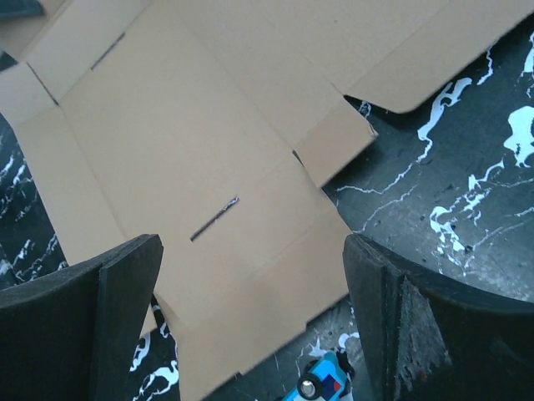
In 3D, how far are the fingertips from the cardboard located at (203, 110) in cm?
=> The cardboard located at (203, 110) lies roughly 21.1 centimetres from the fingertips.
